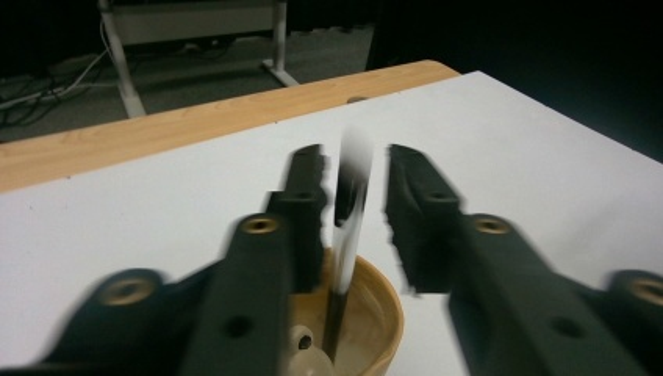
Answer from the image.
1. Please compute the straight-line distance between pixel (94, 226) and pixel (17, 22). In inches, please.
67.2 in
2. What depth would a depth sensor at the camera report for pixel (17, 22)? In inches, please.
53.9 in
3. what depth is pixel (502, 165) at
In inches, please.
15.4 in
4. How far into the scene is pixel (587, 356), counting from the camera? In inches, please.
1.8 in
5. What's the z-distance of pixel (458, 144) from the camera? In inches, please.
16.1 in
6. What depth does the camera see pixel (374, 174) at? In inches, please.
13.6 in
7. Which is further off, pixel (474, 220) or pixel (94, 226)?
pixel (94, 226)
